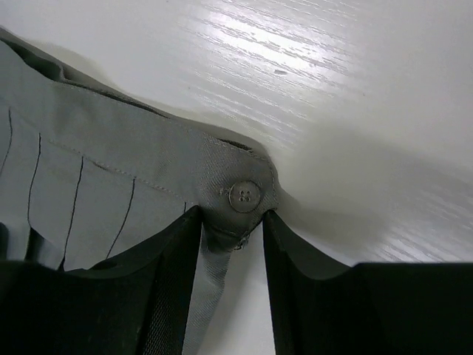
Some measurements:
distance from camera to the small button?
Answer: Roughly 14 cm.
